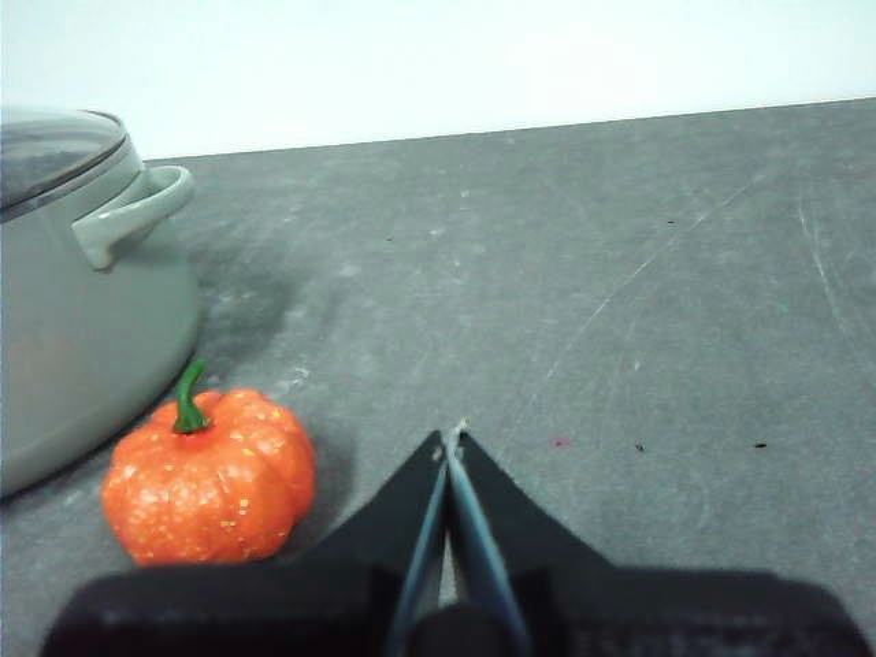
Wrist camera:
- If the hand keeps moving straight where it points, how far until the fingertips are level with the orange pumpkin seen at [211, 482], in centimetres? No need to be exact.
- 8 cm
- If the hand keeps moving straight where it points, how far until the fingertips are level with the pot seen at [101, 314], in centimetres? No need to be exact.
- 16 cm
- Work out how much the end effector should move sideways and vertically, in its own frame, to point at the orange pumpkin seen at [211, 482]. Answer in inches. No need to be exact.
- 4 in to the left / 3 in down
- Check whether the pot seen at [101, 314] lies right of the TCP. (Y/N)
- N
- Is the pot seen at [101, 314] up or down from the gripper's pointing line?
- down
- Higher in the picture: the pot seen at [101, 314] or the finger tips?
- the pot seen at [101, 314]
